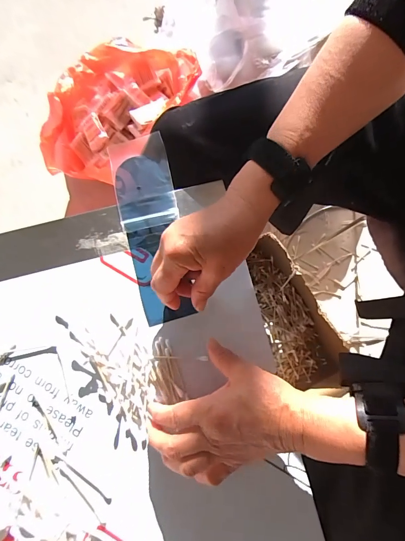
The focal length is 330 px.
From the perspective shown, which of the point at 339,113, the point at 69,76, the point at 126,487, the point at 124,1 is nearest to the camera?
the point at 339,113

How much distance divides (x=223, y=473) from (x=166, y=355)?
123 mm

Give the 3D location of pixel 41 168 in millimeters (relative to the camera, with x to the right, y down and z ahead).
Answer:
(-444, -281, 902)

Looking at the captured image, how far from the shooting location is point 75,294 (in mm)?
366

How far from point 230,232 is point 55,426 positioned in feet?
0.895

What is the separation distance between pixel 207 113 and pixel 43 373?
33.8 cm

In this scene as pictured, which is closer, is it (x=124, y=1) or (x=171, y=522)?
(x=171, y=522)

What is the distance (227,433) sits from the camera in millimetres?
283

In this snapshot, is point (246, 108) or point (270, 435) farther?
point (246, 108)

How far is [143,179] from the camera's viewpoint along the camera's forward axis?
0.385 metres

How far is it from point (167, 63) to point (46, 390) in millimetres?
750

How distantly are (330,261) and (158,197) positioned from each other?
0.586 meters

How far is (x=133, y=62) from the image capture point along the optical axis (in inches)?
30.13

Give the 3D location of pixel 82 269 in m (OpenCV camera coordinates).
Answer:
(-0.137, -0.001, 0.372)

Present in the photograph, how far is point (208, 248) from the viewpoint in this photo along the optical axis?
0.281 metres

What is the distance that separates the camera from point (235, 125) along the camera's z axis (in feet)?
1.183

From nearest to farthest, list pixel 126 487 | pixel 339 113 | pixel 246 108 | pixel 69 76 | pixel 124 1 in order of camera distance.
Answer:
pixel 339 113 < pixel 126 487 < pixel 246 108 < pixel 69 76 < pixel 124 1

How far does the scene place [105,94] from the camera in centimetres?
79.8

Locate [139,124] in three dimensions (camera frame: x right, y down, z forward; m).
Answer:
(-0.148, -0.342, 0.763)

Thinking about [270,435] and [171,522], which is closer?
[270,435]

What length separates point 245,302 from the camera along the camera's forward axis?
0.373m

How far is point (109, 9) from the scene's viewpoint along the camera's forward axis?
965 mm

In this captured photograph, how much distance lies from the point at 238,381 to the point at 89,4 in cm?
117.1
